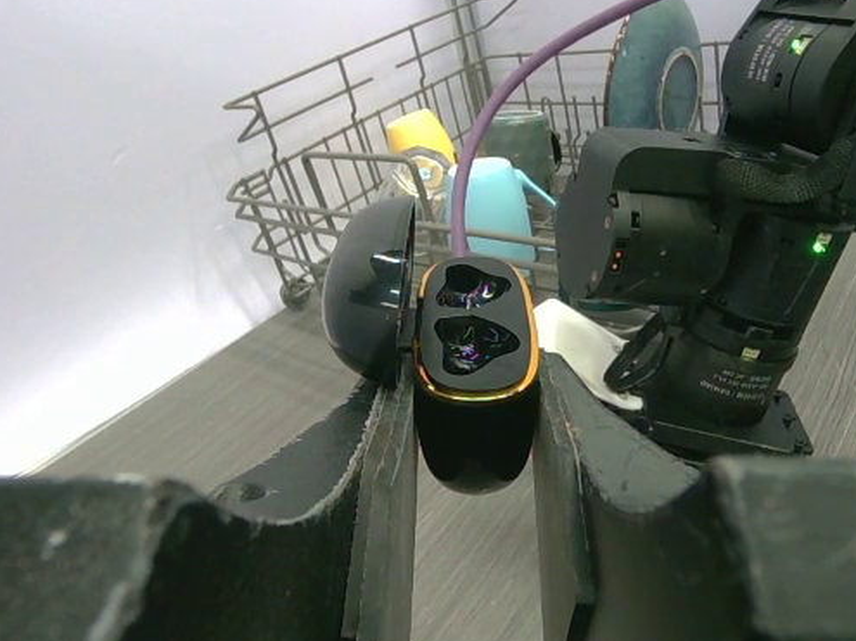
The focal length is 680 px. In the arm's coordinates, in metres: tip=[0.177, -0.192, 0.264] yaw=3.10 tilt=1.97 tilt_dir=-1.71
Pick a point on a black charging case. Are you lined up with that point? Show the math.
Black charging case: pixel (476, 365)
Spot straight below the gripper: (477, 365)
Error right in the image ≈ 0.003 m
Error up in the image ≈ -0.024 m
Image right, in the arm's axes = (cos(yaw), sin(yaw)) = (cos(3.10), sin(3.10)) = (-0.999, 0.042)
Image up, in the arm's axes = (-sin(yaw), cos(yaw)) = (-0.042, -0.999)
Move = error right × image right + error up × image up = 0.003 × (-0.999, 0.042) + (-0.024) × (-0.042, -0.999) = (-0.002, 0.024) m
Goal = tip + move = (0.177, -0.192) + (-0.002, 0.024) = (0.175, -0.168) m
Distance to move = √((-0.002)² + 0.024²) = 0.024 m
Lined up (within 0.02 m)? 0.024 ≥ 0.02, so no
